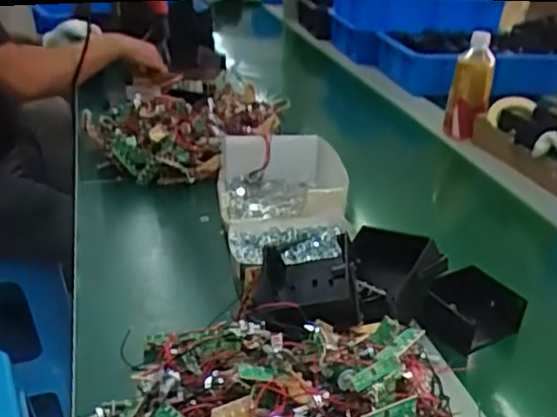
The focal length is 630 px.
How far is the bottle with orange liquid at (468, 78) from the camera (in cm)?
113.7
